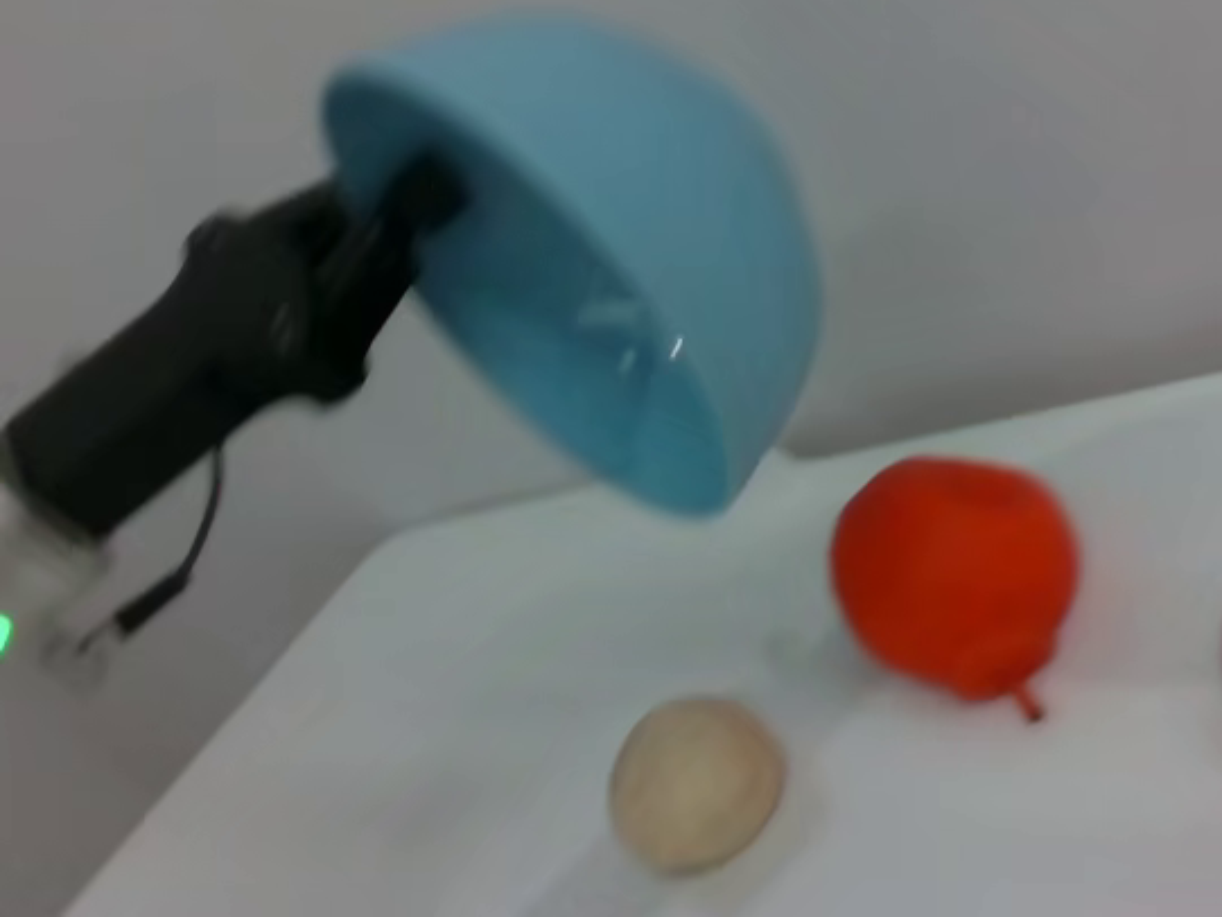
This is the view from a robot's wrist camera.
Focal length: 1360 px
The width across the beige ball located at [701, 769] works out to 6.1 centimeters.
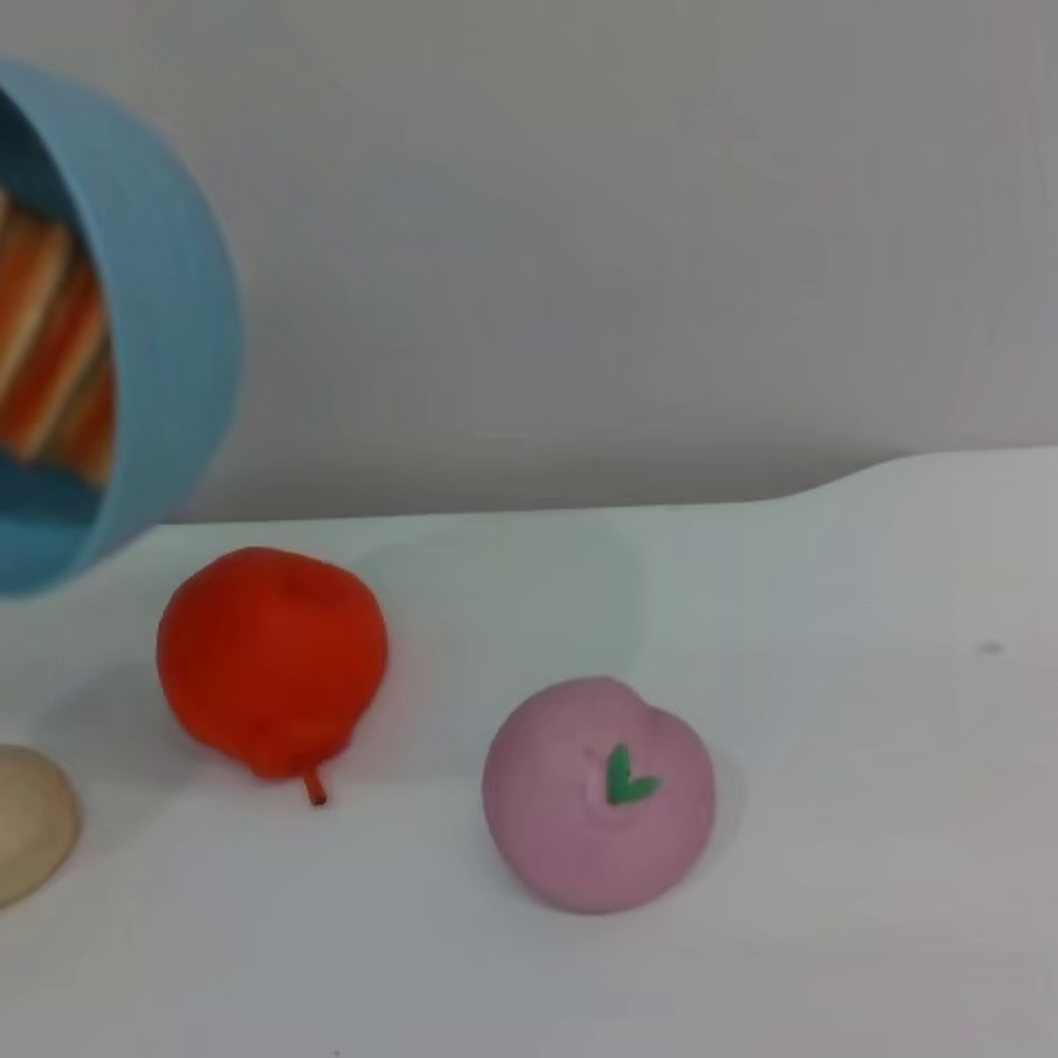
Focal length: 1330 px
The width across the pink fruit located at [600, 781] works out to 6.5 centimeters.
